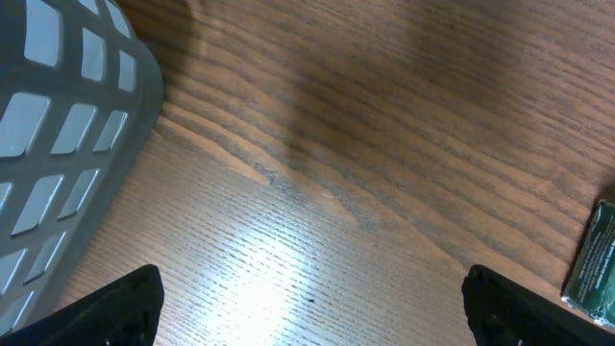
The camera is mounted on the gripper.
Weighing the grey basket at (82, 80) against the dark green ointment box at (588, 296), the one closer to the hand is the grey basket.
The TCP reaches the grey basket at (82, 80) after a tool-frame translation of 0.088 m to the left, 0.052 m up and 0.053 m forward.
